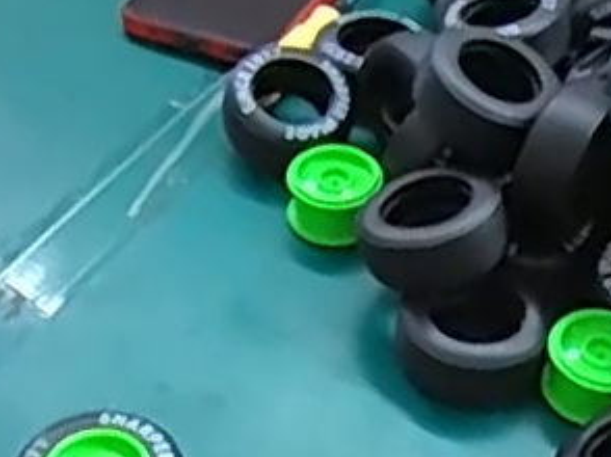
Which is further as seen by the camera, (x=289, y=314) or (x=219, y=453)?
(x=289, y=314)

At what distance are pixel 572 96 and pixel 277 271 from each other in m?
0.124

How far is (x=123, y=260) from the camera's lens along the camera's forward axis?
459 millimetres

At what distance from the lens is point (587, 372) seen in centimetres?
40.1

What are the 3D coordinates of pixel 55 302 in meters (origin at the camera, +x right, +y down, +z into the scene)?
(-0.085, 0.025, 0.443)

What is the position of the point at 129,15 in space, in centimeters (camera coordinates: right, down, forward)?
(-7.6, -9.2, 56.5)

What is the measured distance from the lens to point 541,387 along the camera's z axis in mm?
409

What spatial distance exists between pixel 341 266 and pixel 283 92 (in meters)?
0.086

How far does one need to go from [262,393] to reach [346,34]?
7.39 inches

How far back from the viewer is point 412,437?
15.74 inches

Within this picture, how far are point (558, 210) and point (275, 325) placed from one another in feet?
0.342

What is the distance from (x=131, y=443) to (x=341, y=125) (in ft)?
0.544

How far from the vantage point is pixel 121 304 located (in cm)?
44.4

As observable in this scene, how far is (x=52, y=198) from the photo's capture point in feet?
1.594

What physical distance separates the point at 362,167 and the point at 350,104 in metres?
0.036

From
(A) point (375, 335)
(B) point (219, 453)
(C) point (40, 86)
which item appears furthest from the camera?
(C) point (40, 86)

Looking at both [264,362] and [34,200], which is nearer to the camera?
[264,362]

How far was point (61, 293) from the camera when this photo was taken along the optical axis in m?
0.446

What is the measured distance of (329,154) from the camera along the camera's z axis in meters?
0.468

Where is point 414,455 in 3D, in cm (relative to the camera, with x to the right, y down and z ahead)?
(3.4, 7.0, 39.3)

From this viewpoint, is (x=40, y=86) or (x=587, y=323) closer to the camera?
(x=587, y=323)

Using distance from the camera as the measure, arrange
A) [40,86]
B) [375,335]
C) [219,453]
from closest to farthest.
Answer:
[219,453]
[375,335]
[40,86]

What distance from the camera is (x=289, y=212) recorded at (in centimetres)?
47.7
